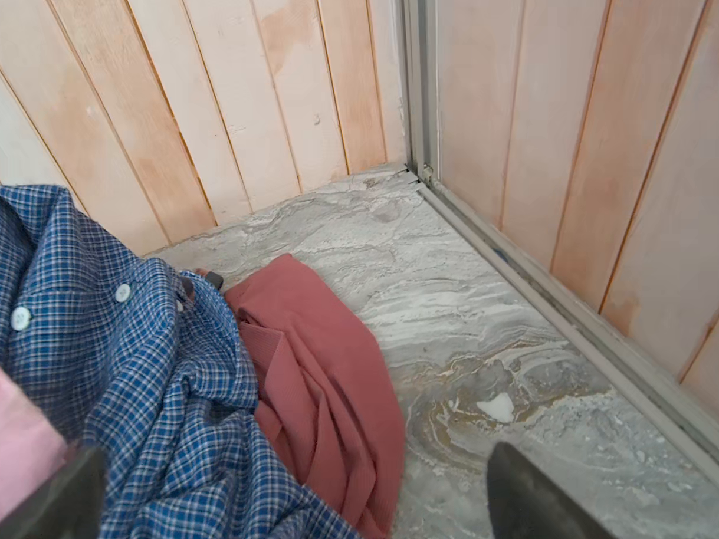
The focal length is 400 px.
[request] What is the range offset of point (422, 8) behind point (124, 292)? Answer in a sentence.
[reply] Subtracting the depth of point (124, 292) from that of point (422, 8) gives 15.6 centimeters.
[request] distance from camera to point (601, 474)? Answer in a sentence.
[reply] From the lens, point (601, 474) is about 24.6 centimeters away.
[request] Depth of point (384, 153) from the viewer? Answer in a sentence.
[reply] The range from the camera to point (384, 153) is 52.2 centimeters.
